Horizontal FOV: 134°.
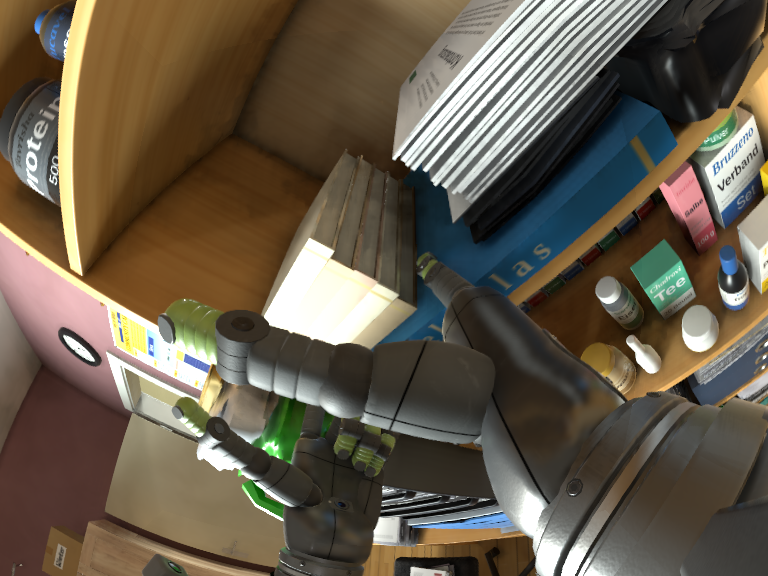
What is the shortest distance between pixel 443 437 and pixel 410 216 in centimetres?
26.1

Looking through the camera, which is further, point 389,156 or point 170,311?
point 389,156

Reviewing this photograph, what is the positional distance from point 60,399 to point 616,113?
10.299ft

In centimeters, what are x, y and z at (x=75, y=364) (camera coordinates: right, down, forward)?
(-189.8, 47.1, 134.7)

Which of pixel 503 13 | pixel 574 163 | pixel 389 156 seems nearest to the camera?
pixel 503 13

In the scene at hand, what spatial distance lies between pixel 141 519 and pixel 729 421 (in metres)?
2.617

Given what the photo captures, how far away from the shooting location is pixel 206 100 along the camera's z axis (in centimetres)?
29.9

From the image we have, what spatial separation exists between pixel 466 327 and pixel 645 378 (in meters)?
0.382

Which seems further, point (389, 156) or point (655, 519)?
point (389, 156)

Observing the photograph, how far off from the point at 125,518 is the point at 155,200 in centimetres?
239.1

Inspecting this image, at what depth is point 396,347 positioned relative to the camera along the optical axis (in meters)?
0.092

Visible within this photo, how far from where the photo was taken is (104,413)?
1760 mm

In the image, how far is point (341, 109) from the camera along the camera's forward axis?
17.58 inches

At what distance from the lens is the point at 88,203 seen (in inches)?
7.05

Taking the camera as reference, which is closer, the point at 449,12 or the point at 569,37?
the point at 569,37

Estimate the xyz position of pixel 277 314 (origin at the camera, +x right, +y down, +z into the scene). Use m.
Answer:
(-0.083, 0.021, 0.247)

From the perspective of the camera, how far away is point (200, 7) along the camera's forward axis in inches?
6.42

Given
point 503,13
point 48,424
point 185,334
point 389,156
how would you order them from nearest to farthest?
point 185,334 < point 503,13 < point 389,156 < point 48,424

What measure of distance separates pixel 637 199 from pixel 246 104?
52.8 cm

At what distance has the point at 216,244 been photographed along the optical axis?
13.10 inches

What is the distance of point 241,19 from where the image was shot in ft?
0.778

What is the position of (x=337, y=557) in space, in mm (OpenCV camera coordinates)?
(-30, 173, 160)

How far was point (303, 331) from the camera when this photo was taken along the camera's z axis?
26.0cm
